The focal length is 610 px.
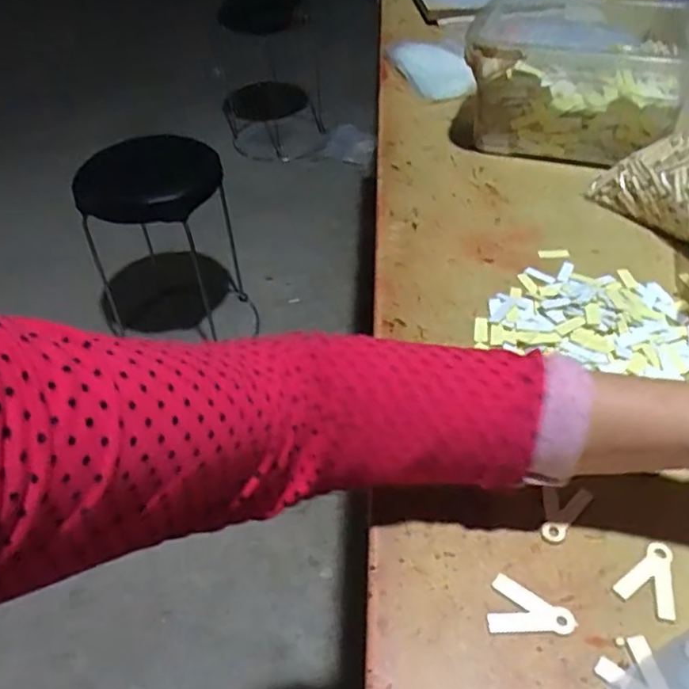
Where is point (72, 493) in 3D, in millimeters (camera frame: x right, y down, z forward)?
(-97, 53, 216)

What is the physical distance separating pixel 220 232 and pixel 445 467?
135.9 cm

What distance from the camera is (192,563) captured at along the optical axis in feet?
3.487

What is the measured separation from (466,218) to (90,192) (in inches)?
32.82

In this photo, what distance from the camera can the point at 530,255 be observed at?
1.833ft

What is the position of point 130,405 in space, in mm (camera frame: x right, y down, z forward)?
(-81, 23, 230)

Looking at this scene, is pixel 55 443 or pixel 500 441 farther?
pixel 500 441

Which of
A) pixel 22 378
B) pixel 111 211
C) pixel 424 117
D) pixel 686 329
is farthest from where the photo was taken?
pixel 111 211

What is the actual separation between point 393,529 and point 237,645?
2.488ft

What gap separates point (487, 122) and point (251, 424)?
52.3cm

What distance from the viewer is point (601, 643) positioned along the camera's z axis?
32.5 centimetres

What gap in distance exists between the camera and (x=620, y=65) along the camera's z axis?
0.622 m

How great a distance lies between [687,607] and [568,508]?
78 millimetres

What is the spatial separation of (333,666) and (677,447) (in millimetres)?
842

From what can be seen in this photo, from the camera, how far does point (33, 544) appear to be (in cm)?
22.3

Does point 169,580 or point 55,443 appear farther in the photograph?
point 169,580

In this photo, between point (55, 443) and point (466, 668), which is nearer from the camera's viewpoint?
point (55, 443)

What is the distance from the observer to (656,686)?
0.307 meters

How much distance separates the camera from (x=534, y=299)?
51.0 cm

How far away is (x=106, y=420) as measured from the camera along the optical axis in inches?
8.72

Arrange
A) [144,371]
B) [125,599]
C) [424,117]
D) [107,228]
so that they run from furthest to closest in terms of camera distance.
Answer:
[107,228], [125,599], [424,117], [144,371]

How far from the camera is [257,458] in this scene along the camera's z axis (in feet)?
0.954

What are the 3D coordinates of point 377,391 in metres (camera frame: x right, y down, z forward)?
(0.017, 0.024, 0.313)
